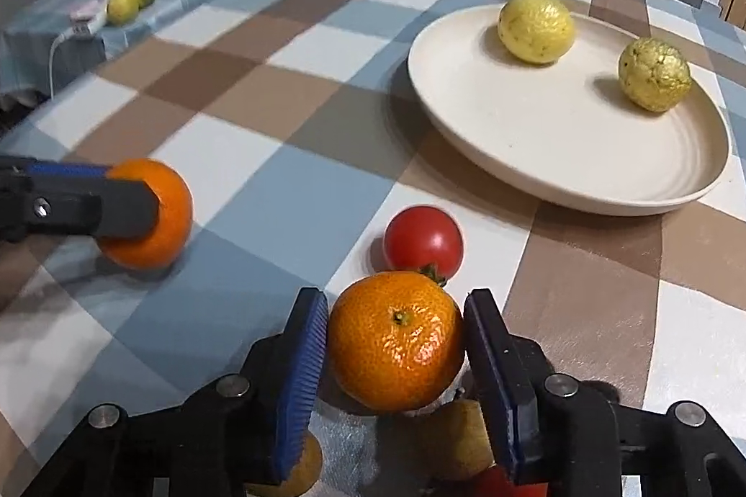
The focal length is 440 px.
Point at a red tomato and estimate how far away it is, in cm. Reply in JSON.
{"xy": [423, 235], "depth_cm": 15.8}
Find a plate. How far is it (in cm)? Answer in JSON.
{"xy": [559, 130], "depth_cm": 24.0}
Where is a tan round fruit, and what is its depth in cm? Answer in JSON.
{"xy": [536, 27], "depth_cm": 26.3}
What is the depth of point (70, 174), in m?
0.11
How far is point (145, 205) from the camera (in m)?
0.13
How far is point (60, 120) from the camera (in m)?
0.26
